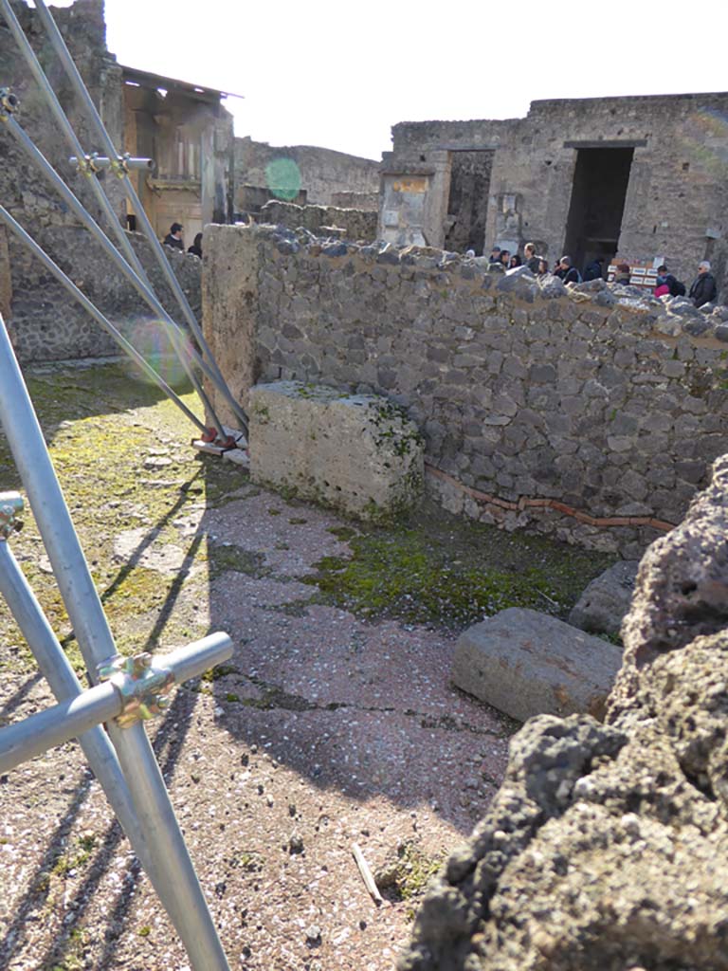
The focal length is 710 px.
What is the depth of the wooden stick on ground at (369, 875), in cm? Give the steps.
Opposite edges: (353, 843), (380, 906)
Actual size ≈ 24.5 cm
Size in the image = sqrt((380 - 353)^2 + (906 - 843)^2) = 69 px
Depth = focal length * actual size / size in the image = 710 * 24.5 / 69 = 252.1 cm
